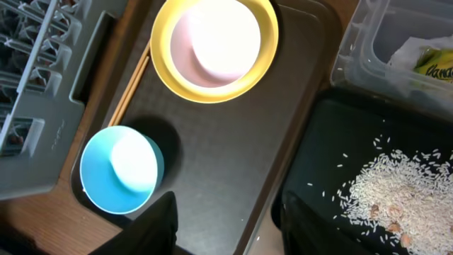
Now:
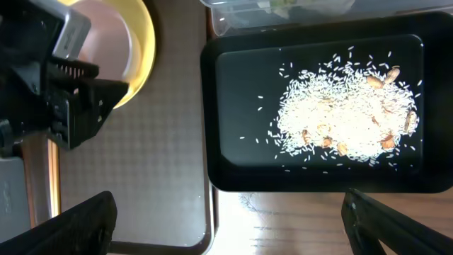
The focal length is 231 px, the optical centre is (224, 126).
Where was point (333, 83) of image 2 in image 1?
[422, 174]
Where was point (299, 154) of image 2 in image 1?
[358, 225]
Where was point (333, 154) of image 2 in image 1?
[393, 241]
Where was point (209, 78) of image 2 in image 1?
[305, 116]
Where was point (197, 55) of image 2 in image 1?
[301, 90]
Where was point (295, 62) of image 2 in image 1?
[393, 139]
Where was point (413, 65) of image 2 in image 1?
out of view
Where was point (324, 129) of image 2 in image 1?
[396, 214]
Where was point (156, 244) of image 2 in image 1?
[176, 244]
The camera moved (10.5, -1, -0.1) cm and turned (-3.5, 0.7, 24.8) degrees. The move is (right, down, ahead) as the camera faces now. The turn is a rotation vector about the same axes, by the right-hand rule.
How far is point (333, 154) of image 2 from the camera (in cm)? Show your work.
Same point in image 1: (393, 241)
Lens distortion: small
Corrected for the turn = (393, 241) rotated by (3.5, -0.7, -24.8) degrees = (415, 146)
Shift in x = 415 - 333 = 82 px
Pixels from centre = 415 - 224 = 191 px
Depth = (focal length · move right - pixels from centre · move ahead) / shift = (231 · 10.5 - 191 · (-0.1)) / 82 = (2425.5 - (-19.1)) / 82 = 2444.6 / 82 = 29.8 cm
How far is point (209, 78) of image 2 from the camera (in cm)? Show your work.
Same point in image 1: (305, 116)
Lens distortion: small
Corrected for the turn = (305, 116) rotated by (3.5, -0.7, -24.8) degrees = (288, 70)
Shift in x = 288 - 209 = 79 px
Pixels from centre = 288 - 224 = 64 px
Depth = (focal length · move right - pixels from centre · move ahead) / shift = (231 · 10.5 - 64 · (-0.1)) / 79 = (2425.5 - (-6.4)) / 79 = 2431.9 / 79 = 30.8 cm
